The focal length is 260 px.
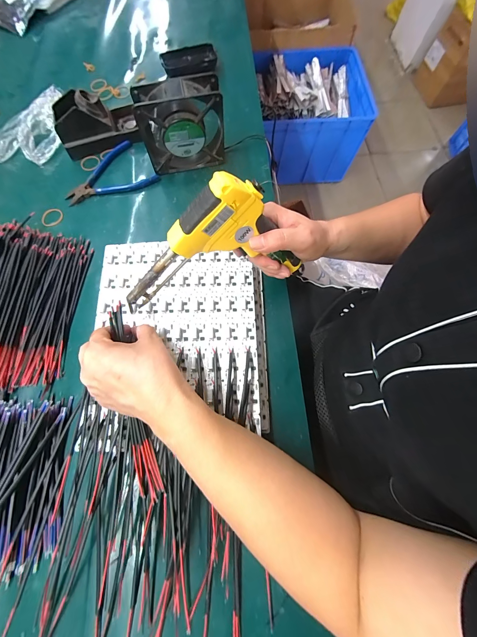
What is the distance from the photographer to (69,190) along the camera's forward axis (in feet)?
1.33

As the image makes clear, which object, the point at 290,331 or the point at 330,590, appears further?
the point at 290,331

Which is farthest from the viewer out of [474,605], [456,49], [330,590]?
[456,49]

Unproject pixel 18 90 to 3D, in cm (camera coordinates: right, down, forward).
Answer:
(-46.6, -48.3, 47.3)

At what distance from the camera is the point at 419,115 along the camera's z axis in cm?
175.4

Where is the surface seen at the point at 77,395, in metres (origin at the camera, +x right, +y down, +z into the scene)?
(-0.203, 0.092, 0.318)

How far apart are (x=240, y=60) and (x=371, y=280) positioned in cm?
56.3

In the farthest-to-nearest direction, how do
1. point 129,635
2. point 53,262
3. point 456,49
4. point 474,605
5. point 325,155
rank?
point 456,49 → point 325,155 → point 53,262 → point 129,635 → point 474,605

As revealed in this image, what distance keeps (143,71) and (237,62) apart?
0.20 metres

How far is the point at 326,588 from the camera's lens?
0.652ft

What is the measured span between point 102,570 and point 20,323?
0.957 feet

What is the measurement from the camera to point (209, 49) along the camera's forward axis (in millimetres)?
479

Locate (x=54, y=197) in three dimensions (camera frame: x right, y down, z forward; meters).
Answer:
(-0.314, -0.209, 0.402)

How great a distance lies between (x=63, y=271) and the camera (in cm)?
35.4

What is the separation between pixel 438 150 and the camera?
161.0cm

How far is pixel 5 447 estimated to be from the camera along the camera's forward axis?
27.3 centimetres

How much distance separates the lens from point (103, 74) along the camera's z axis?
1.625 feet

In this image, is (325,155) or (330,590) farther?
(325,155)

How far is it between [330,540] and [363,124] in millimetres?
1443

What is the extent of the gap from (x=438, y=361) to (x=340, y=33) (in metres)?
1.80

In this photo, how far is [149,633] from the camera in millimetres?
261

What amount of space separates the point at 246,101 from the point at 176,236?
431 millimetres

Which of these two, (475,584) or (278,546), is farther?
(278,546)
